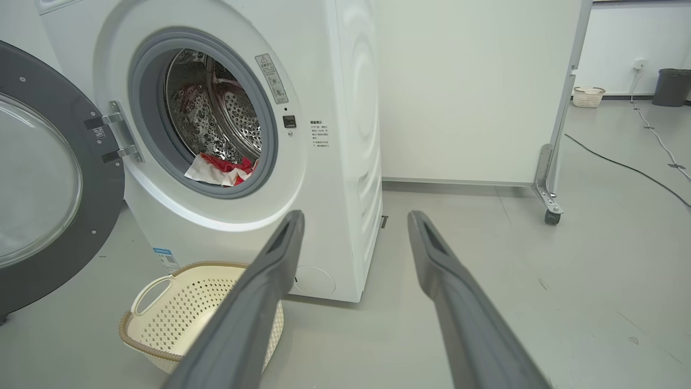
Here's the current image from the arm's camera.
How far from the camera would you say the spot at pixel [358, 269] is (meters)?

0.628 m.

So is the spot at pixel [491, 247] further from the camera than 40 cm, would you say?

Yes.

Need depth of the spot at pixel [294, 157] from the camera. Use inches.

19.6 in.

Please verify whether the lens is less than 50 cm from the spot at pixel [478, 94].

No.

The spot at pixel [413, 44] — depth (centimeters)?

85.2 cm.

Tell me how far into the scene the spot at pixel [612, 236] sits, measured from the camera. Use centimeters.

83.3 cm.

